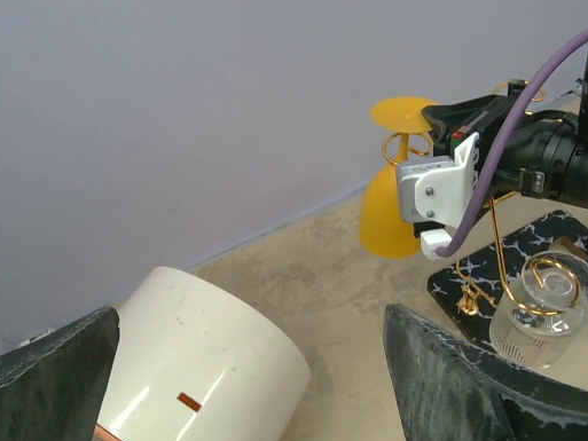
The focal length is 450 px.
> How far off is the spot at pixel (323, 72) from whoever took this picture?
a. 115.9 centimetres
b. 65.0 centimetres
b
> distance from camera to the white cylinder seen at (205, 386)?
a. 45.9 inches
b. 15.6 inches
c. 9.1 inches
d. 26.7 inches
b
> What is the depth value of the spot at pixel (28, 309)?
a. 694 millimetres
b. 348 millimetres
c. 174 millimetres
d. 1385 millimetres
a
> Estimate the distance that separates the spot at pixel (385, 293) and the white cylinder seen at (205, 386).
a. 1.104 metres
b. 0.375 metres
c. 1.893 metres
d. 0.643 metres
b
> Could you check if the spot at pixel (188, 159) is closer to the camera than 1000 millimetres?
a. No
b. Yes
b
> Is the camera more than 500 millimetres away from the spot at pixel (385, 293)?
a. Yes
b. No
a
